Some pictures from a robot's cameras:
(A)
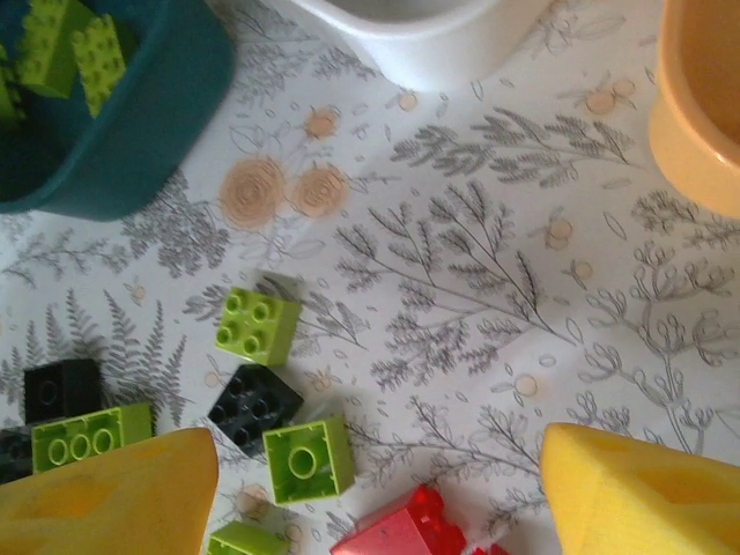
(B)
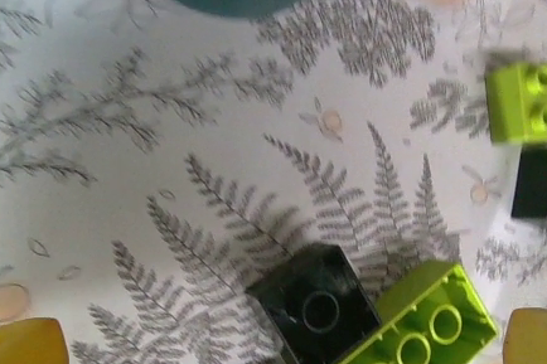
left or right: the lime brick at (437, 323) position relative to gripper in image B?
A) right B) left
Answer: A)
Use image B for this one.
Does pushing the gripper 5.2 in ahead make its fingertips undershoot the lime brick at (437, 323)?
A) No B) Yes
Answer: A)
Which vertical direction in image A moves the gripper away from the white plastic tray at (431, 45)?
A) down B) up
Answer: A)
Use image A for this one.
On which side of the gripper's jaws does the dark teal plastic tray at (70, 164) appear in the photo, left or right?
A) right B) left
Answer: B)
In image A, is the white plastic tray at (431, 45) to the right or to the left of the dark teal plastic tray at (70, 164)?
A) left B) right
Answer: B)
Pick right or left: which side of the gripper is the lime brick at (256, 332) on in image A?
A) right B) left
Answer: B)
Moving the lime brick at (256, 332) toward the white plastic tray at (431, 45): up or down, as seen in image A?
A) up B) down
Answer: A)
